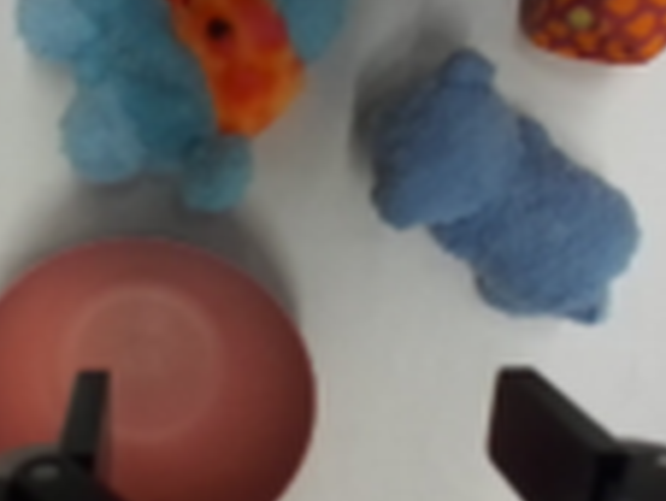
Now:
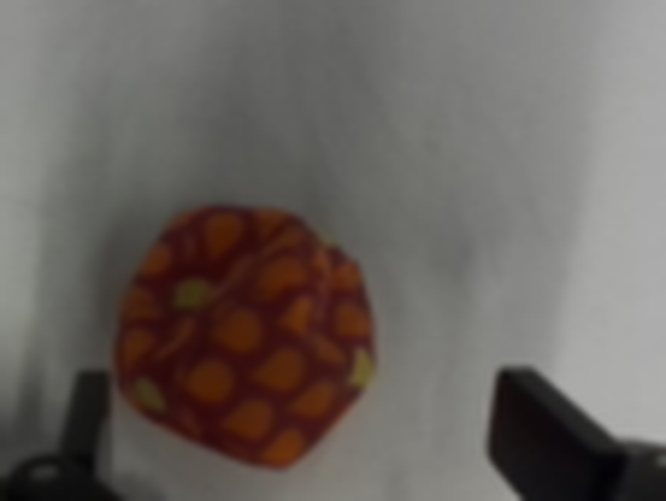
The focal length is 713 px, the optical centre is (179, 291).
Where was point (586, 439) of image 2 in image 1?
on the gripper
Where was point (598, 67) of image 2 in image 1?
out of view
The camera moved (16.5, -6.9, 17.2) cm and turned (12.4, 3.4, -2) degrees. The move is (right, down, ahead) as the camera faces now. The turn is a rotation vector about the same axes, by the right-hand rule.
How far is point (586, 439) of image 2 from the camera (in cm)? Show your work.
In image 1: it moves with the camera, so can't triangulate
Depth by eye: about 11.8 cm
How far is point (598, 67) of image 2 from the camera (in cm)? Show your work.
In image 1: out of view, so can't triangulate
Depth by eye: about 21.5 cm
